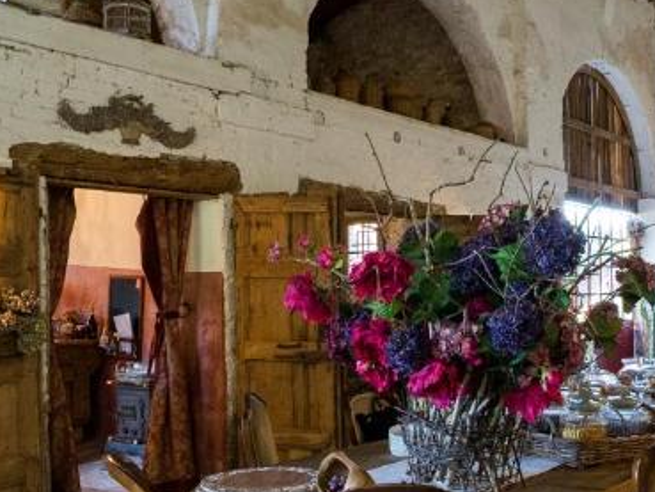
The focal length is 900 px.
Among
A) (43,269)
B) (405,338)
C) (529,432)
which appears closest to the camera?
(405,338)

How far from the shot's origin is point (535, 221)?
7.90 feet

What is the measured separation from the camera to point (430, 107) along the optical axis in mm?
7620

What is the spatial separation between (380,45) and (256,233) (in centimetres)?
395

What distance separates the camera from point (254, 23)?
5.92 m

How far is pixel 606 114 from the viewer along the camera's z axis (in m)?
10.6

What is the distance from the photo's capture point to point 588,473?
285 centimetres

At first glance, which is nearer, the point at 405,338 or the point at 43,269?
the point at 405,338

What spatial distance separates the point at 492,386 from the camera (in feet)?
8.24

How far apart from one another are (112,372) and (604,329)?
6.29 metres

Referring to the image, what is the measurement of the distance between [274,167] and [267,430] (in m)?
2.95

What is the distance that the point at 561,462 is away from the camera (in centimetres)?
296

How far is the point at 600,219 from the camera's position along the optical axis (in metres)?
10.4

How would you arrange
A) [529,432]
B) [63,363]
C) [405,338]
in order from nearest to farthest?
1. [405,338]
2. [529,432]
3. [63,363]

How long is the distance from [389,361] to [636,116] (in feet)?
30.5

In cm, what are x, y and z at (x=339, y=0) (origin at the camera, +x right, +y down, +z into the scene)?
(16, -247, 921)

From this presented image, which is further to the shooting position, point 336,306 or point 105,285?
point 105,285

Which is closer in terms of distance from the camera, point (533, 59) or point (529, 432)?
point (529, 432)

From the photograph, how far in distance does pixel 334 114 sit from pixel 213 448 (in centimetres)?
248

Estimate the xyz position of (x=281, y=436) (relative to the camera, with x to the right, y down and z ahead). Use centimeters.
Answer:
(-27, 119, 571)

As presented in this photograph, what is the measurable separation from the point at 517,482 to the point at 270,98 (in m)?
3.86

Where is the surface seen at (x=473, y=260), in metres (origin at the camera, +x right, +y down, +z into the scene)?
(0.40, 0.04, 2.44)

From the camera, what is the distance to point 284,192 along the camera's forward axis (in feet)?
20.0
